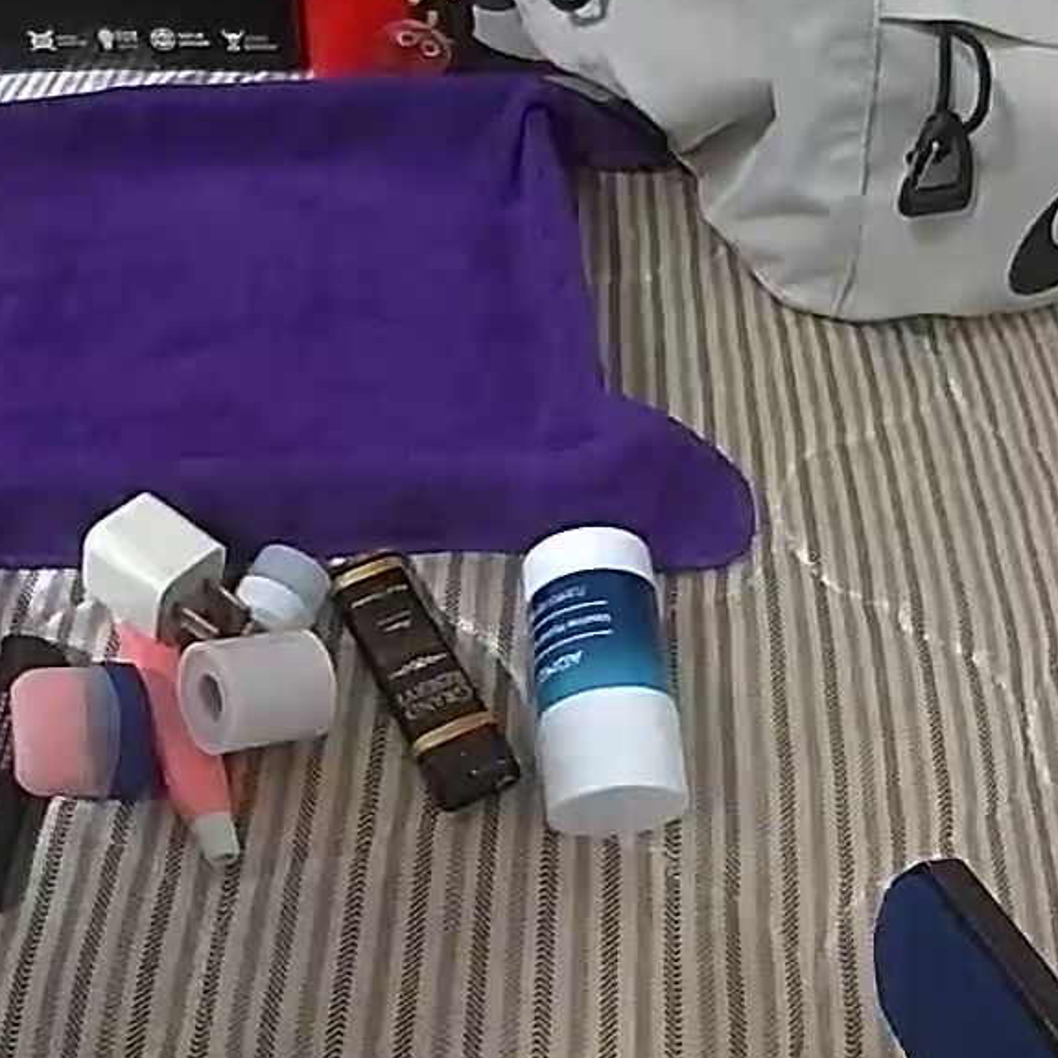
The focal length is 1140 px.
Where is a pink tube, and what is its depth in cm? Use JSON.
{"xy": [192, 775], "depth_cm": 28.2}
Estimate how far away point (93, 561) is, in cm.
29.9
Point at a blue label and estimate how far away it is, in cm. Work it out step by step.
Pixel: (592, 623)
Edges: (533, 646), (659, 625)
Size in the image = sqrt((659 - 533)^2 + (646 - 625)^2) = 128 px
Real size ≈ 3.2 cm
Depth = focal length * real size / size in the image = 1140 * 3.2 / 128 = 28.5 cm
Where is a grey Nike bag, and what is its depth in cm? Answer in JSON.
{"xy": [950, 59], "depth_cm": 31.1}
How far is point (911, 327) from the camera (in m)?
0.404
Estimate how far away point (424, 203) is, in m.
0.432
